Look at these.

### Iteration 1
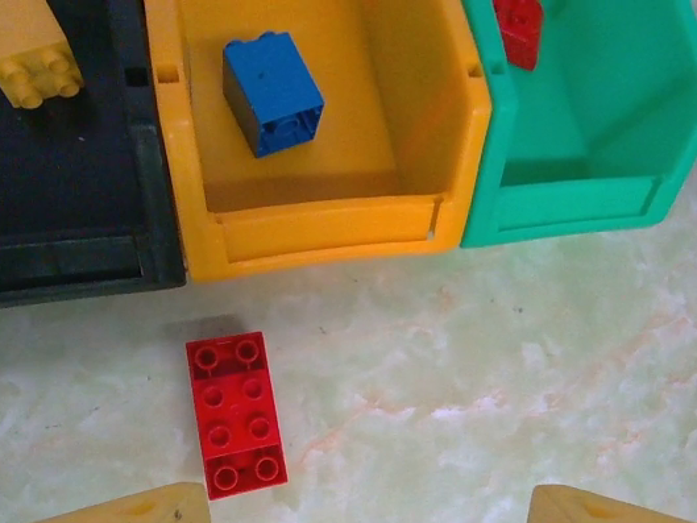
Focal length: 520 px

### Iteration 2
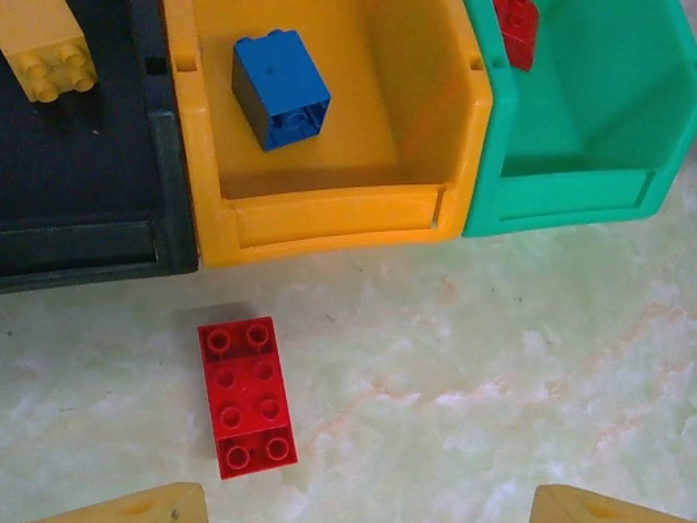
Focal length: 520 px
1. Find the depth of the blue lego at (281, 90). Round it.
9 inches
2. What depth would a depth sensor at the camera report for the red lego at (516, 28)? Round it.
12 inches

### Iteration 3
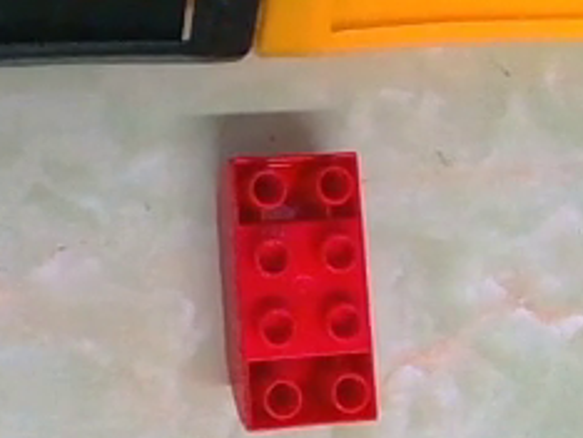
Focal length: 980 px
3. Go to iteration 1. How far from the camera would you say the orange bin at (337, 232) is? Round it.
8 inches
